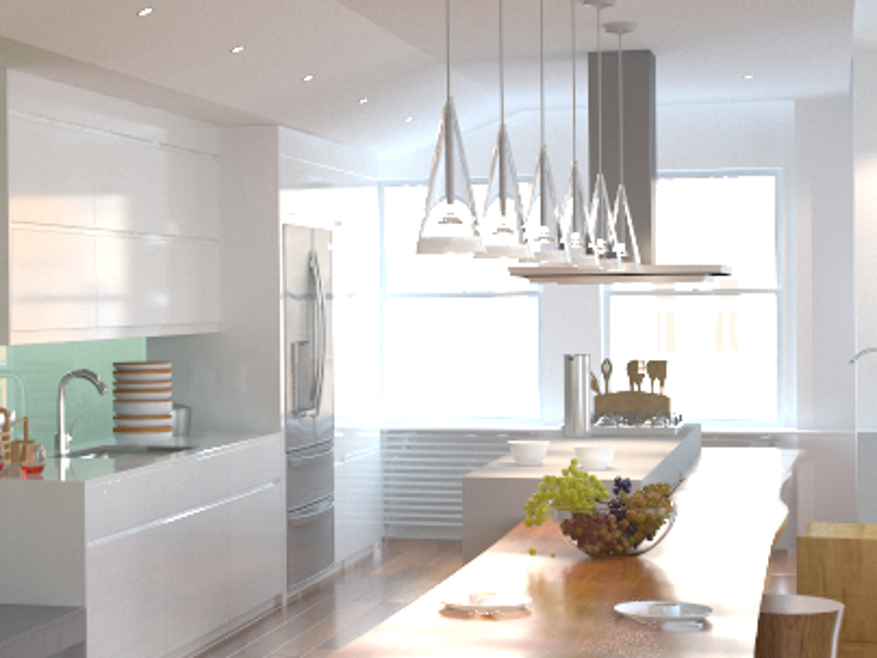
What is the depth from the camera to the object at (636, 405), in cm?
913.1
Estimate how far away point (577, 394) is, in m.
8.252
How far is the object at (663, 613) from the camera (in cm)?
440.2
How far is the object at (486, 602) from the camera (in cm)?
457.9
